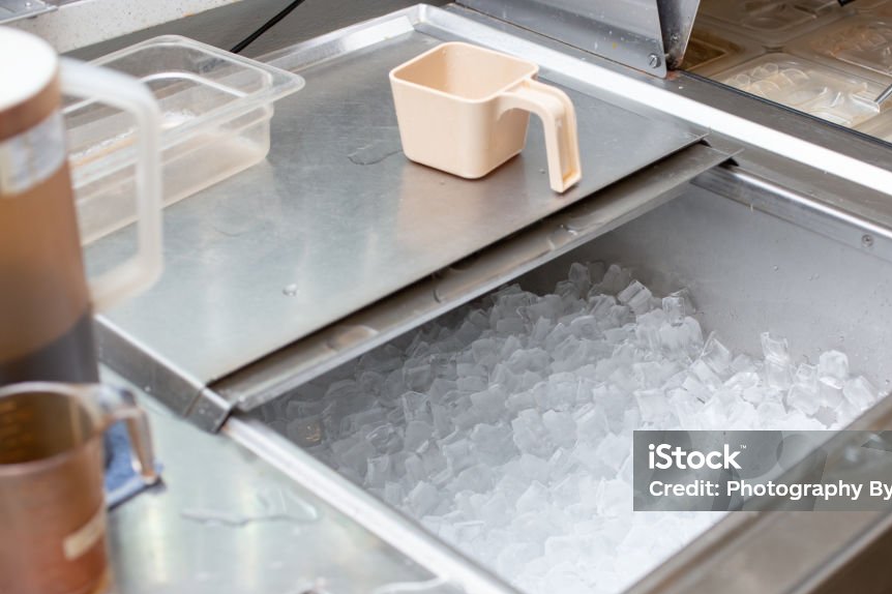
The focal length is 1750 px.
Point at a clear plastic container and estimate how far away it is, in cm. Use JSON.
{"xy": [189, 127], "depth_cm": 121.6}
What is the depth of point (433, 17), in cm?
152.7
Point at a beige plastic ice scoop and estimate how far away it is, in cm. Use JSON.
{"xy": [481, 114], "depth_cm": 124.8}
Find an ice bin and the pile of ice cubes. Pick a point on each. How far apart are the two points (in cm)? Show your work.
Ice bin: pixel (784, 292), depth ≈ 134.0 cm
Pile of ice cubes: pixel (555, 424), depth ≈ 132.6 cm
Difference in the image plane ≈ 20.3 cm
Depth difference = 134.0 - 132.6 = 1.4 cm
Distance = √(difference in the image plane² + depth difference²) = √(20.3² + 1.4²) = 20.3 cm
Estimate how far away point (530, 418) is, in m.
1.329
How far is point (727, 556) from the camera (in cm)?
99.9
